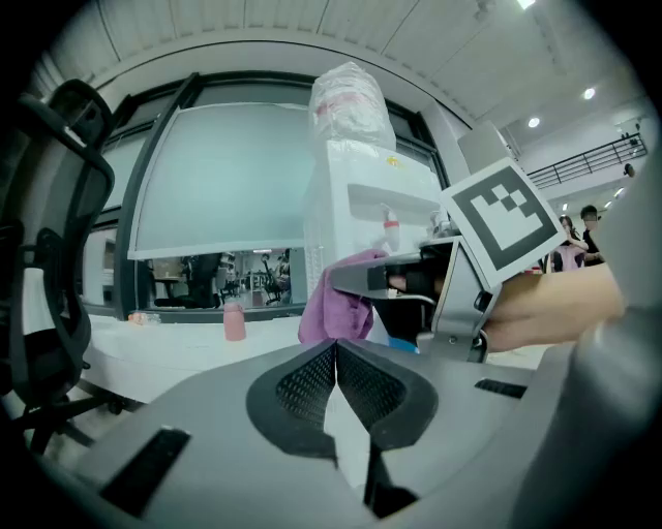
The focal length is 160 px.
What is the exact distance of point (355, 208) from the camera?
0.859 ft

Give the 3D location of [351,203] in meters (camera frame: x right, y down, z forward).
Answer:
(0.032, -0.105, 0.259)

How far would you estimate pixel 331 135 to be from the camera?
0.306 m

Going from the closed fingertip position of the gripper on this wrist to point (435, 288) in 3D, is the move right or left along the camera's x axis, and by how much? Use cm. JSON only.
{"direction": "right", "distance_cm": 6.5}

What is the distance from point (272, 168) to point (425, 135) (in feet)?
5.904

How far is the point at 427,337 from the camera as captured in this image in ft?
0.331

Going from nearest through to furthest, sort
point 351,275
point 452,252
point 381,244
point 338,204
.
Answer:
1. point 452,252
2. point 351,275
3. point 338,204
4. point 381,244

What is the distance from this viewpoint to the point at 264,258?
87.4 cm

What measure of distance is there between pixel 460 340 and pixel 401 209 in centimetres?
28.3

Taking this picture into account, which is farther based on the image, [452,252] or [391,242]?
[391,242]

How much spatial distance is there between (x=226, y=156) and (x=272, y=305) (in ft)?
3.213

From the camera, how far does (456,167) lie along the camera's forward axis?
115.2cm

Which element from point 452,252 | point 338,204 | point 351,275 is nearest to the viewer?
point 452,252

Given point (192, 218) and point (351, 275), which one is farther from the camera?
point (192, 218)

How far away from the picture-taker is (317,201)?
29.6 centimetres

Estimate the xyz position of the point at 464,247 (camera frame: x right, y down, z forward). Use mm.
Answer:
(70, -9, 68)

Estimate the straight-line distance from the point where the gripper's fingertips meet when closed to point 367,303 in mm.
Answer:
62

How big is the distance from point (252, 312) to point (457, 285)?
2.671ft

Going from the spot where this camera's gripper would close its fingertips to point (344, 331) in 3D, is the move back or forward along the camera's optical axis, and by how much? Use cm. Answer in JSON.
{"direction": "forward", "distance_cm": 4.2}

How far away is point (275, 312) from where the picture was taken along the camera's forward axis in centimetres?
74.0

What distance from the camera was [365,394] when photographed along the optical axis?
0.070 m

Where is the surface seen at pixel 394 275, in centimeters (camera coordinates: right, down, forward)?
(4.8, 0.9, 11.6)

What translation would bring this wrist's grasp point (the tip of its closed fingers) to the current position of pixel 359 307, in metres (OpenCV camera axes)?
(0.020, -0.007, 0.049)

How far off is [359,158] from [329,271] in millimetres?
205

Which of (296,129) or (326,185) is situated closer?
(326,185)

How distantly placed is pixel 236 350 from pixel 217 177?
3.108ft

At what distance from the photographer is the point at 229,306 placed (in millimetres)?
477
